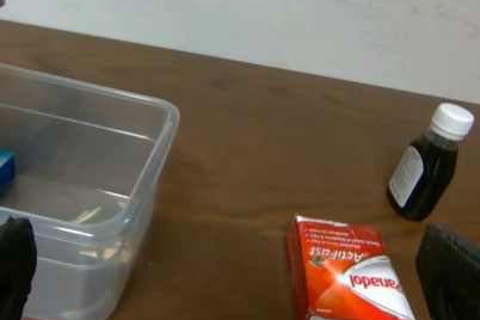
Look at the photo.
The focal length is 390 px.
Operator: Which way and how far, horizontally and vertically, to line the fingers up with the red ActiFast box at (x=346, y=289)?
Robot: Right: 0.077 m and down: 0.136 m.
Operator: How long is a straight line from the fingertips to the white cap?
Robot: Roughly 0.303 m.
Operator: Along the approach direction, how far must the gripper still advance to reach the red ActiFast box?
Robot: Roughly 0.106 m.
